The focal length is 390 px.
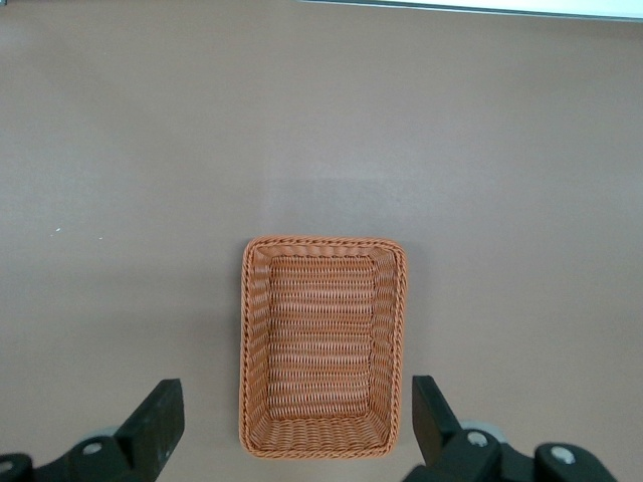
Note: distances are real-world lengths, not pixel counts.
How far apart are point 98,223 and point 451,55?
630 millimetres

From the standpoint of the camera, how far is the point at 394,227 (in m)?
0.639

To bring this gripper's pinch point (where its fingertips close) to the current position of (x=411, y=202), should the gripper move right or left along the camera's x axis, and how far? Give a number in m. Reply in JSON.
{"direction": "right", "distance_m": 0.154}

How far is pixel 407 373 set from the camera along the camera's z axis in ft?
2.139

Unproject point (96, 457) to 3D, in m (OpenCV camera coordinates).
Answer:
(-0.058, 0.055, 0.099)

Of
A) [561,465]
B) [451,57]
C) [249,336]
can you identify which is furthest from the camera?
[451,57]

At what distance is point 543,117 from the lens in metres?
0.640

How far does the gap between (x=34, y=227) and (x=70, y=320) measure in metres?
0.159

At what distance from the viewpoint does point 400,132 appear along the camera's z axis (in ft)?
2.070

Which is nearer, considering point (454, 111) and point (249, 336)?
point (249, 336)

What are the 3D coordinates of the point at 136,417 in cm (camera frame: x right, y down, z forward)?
(-5.8, 5.4, 11.9)

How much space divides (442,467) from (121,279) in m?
0.641

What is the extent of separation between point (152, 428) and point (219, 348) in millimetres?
541

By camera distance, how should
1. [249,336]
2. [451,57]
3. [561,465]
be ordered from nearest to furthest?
[561,465] → [249,336] → [451,57]

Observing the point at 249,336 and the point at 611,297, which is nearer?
the point at 249,336

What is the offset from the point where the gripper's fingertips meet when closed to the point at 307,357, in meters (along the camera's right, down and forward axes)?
(-0.016, 0.130, 0.475)

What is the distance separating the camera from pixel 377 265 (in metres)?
0.630

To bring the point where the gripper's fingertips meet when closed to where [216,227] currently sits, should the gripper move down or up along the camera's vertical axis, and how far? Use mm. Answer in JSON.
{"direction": "up", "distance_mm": 84}

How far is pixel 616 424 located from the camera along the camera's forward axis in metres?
0.673

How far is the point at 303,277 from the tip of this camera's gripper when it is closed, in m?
0.468

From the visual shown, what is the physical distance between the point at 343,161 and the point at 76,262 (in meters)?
0.458

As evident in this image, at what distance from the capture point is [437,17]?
2.047ft

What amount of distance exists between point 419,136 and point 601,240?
36.0 centimetres

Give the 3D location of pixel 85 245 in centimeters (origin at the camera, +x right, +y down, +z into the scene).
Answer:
(-38.1, 0.5, 61.8)

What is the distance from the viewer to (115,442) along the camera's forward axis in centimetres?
10.8

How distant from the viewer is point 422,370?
65.3 cm
